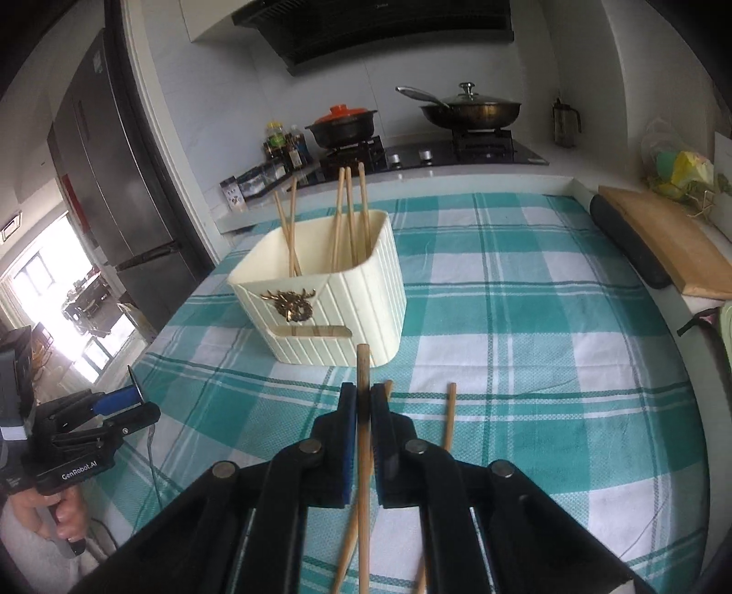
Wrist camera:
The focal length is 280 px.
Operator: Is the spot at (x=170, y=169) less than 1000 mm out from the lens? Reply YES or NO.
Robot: YES
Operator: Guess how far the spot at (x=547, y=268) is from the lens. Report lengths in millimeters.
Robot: I'd estimate 339 mm.
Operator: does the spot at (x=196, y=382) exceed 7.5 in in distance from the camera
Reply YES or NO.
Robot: YES
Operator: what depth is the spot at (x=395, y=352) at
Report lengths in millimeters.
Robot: It's roughly 303 mm from the lens.
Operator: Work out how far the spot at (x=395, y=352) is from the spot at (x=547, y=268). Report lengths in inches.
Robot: 10.2 in
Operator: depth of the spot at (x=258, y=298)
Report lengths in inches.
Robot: Close to 10.3 in.
